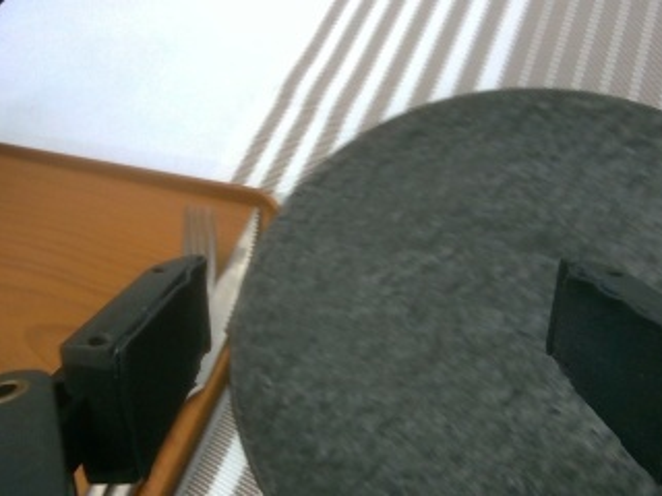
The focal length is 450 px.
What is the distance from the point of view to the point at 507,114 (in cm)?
20.2

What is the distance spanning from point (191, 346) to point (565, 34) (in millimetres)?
254

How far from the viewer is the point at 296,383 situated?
179 mm

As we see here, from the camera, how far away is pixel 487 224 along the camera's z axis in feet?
0.62

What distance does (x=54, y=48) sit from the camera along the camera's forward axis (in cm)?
44.9

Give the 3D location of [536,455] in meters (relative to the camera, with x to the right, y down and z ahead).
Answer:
(0.067, 0.068, 0.144)

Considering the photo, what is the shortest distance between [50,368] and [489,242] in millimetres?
240

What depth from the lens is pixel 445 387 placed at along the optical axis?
0.541 feet

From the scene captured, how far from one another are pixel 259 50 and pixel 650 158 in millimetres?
263

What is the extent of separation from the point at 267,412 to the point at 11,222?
0.892 ft

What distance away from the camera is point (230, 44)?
348mm

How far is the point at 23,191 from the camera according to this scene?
341mm

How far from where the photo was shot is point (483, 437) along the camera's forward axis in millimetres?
153

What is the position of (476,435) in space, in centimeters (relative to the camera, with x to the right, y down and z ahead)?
(5.0, 6.5, 15.4)

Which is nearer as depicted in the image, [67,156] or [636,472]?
[636,472]

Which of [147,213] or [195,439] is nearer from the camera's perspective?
[195,439]

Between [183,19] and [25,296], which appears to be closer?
[25,296]

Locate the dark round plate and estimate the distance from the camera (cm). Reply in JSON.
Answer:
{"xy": [520, 300], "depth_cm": 17.1}
